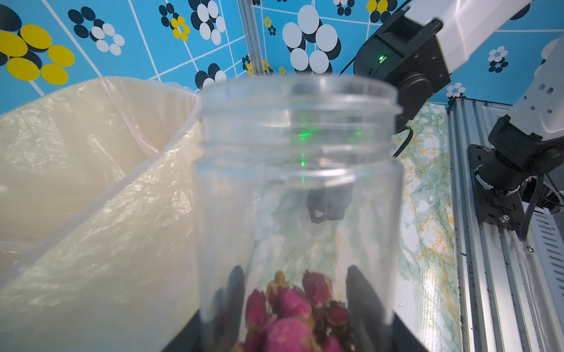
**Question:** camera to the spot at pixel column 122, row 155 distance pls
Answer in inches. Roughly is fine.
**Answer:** 10 in

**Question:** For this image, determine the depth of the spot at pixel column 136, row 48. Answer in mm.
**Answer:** 464 mm

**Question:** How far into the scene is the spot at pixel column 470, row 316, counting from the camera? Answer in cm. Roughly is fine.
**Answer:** 28 cm

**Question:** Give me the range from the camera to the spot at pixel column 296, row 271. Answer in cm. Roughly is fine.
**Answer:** 9 cm

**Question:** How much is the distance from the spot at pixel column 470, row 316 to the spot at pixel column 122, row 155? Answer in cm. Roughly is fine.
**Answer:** 53 cm

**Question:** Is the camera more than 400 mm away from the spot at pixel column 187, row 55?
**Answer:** yes

